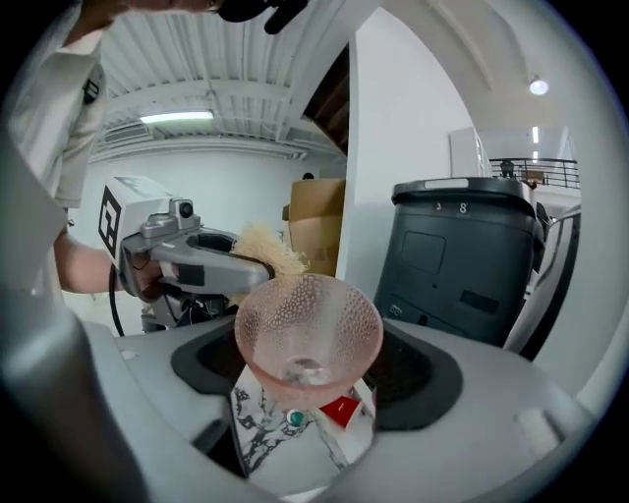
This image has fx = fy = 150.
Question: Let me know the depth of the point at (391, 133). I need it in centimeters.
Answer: 67.3 centimeters

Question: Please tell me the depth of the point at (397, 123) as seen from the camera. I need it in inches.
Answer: 26.5 inches

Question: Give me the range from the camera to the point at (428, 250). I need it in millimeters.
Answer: 414 millimeters

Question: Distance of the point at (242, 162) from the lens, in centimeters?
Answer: 268.7 centimeters

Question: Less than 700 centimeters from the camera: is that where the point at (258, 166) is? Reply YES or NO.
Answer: YES

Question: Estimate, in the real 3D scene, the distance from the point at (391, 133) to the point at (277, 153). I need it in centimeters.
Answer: 283.4 centimeters

